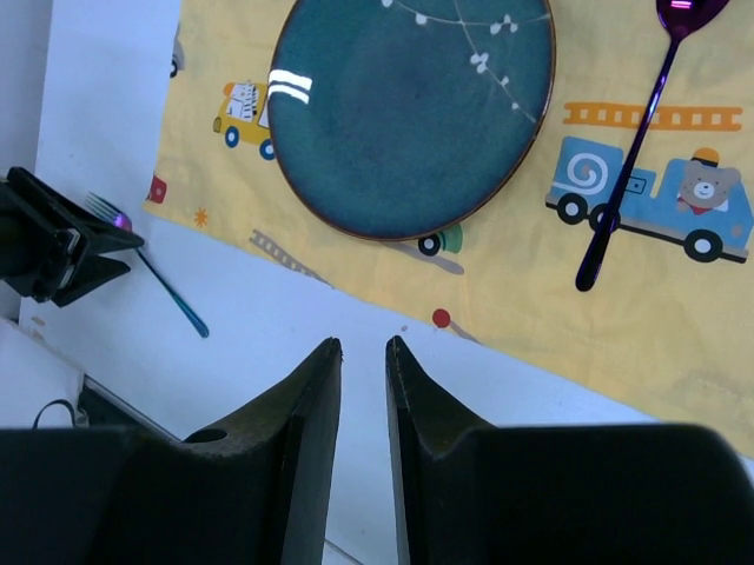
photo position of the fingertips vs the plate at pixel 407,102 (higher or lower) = Lower
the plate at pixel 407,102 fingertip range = 23.9 centimetres
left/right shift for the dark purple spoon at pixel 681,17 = Right by 17.6 centimetres
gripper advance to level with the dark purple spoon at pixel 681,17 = 20.1 centimetres
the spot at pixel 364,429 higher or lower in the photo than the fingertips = Lower
